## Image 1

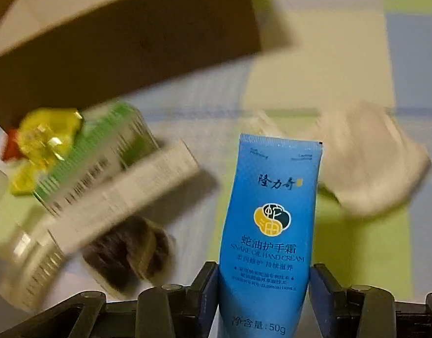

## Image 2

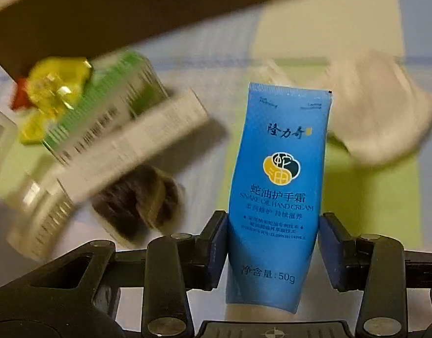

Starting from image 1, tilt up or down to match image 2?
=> down
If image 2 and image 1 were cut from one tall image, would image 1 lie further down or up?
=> up
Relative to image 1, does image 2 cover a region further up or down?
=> down
